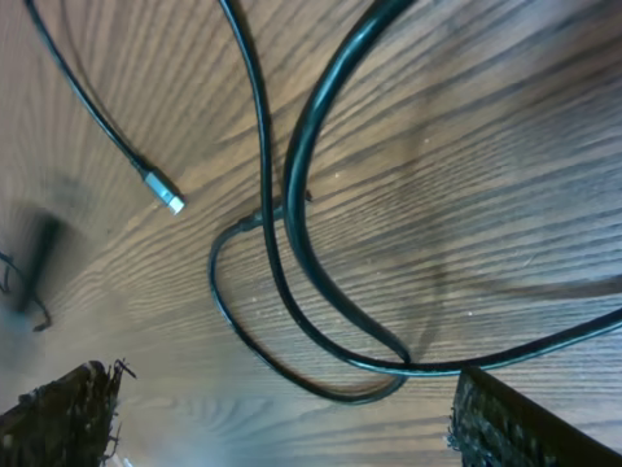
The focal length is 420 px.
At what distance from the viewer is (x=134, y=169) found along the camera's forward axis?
0.853 ft

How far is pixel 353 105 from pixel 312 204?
51 mm

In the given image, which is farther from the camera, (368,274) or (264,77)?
(368,274)

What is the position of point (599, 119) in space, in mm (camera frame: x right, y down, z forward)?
(77, -31, 116)

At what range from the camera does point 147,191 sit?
264 mm

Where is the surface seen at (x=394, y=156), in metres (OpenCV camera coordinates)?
(0.030, -0.028, 0.155)

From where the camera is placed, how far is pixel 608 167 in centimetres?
12.0

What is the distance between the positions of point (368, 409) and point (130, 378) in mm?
359

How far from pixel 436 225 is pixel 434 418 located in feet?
0.366

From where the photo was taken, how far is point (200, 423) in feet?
1.404

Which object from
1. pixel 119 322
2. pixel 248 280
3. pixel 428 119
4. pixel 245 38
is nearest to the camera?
pixel 428 119

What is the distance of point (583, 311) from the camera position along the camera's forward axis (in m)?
0.145

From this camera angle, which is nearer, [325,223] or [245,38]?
[245,38]

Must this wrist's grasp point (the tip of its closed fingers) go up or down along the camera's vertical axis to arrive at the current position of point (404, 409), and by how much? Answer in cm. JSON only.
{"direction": "down", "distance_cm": 5.8}

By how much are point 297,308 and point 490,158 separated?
0.417 ft

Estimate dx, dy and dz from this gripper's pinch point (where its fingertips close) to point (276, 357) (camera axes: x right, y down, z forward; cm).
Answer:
(-1.8, 4.6, 17.8)

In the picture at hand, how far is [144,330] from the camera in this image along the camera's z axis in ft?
1.269

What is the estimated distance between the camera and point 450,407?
205mm

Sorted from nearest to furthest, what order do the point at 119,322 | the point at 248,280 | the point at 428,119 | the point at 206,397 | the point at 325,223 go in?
the point at 428,119 → the point at 325,223 → the point at 248,280 → the point at 206,397 → the point at 119,322

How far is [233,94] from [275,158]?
34mm

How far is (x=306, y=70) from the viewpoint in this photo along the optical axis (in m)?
0.158

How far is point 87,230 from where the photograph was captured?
35.0 cm

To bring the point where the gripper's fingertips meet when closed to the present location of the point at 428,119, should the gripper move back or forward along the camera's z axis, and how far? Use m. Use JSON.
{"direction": "forward", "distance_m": 0.047}

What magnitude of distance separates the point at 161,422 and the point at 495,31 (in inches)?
21.37

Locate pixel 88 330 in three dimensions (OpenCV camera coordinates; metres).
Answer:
(-0.271, 0.118, 0.498)

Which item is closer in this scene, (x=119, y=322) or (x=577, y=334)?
(x=577, y=334)

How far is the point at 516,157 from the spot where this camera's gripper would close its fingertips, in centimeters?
9.7
